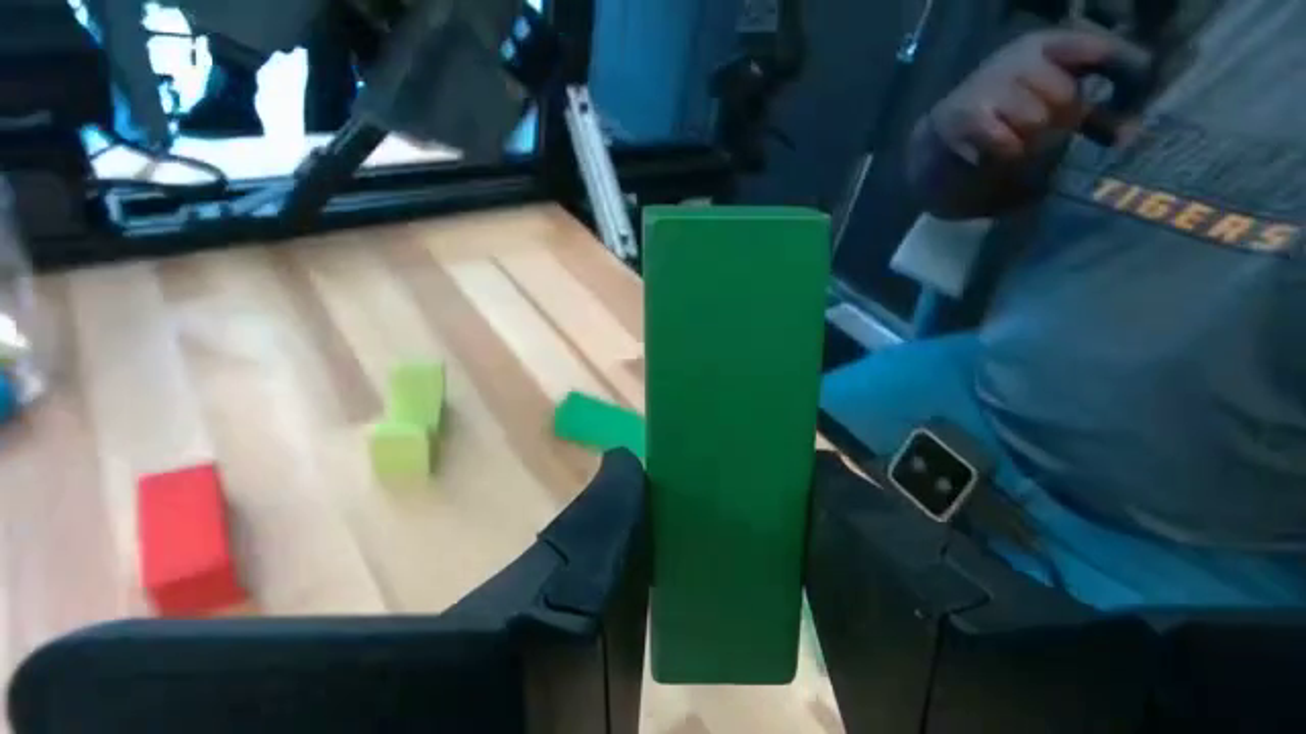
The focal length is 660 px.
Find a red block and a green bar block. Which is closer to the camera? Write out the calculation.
Red block: at (188, 567), depth ~ 25.9 cm
Green bar block: at (415, 400), depth ~ 36.3 cm
Comparison: 25.9 < 36.3
Answer: red block
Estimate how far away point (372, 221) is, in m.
0.531
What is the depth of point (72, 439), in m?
0.327
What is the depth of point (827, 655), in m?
0.088
